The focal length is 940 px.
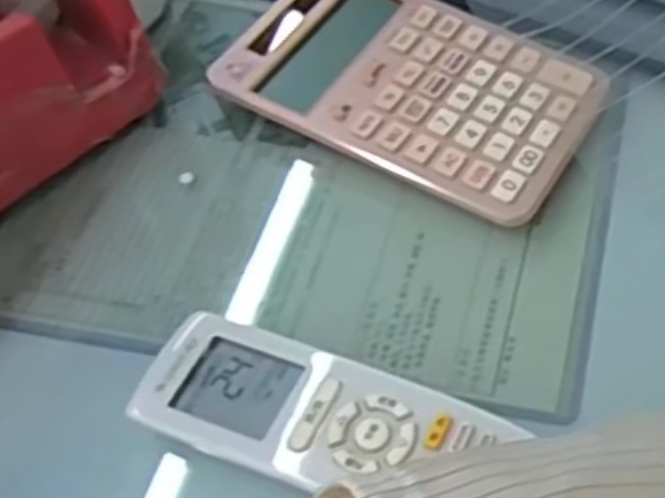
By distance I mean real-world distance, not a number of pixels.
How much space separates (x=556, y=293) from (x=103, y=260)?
20.4 cm

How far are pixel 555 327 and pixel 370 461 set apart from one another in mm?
107

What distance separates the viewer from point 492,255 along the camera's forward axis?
426mm

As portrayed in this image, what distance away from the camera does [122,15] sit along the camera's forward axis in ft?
1.486

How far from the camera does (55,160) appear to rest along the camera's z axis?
0.470 metres

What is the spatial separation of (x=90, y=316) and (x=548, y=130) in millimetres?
222

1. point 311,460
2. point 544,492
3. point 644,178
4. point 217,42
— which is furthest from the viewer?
point 217,42

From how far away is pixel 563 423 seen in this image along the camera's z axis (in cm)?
37.7

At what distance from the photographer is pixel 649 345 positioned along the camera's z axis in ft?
1.284

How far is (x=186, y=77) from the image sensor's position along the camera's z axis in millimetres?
518

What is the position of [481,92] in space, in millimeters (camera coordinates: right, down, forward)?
(75, -77, 458)

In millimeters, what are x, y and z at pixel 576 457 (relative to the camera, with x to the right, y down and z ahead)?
(63, 54, 234)

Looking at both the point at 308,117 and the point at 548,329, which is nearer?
the point at 548,329

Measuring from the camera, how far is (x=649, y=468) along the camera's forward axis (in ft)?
0.772

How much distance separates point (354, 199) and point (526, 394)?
0.130 metres

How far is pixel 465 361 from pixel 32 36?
0.739ft

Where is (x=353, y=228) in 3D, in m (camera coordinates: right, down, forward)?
(0.013, -0.009, 0.447)

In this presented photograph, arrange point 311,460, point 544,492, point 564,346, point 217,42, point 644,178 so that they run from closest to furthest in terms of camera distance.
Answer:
point 544,492
point 311,460
point 564,346
point 644,178
point 217,42

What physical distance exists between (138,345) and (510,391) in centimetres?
15.9

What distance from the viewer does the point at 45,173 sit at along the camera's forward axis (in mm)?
470

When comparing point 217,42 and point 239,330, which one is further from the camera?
point 217,42

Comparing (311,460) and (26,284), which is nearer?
(311,460)

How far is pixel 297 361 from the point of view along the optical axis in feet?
1.271
